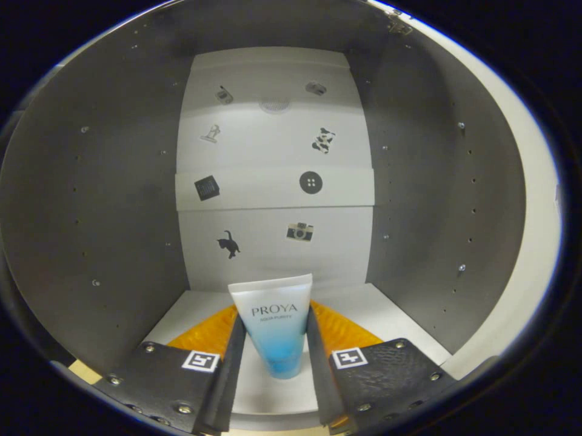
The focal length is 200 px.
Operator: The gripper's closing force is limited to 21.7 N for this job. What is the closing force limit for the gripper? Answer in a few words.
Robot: 21.7 N
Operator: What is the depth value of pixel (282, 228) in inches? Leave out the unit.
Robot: 12.8
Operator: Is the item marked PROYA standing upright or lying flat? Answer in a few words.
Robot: Standing upright
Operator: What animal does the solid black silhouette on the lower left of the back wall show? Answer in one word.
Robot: Cat
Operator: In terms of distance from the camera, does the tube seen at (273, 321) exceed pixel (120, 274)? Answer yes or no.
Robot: No
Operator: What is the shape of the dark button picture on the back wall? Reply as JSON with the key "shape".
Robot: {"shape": "round"}
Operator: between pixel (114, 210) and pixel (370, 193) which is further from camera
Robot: pixel (370, 193)
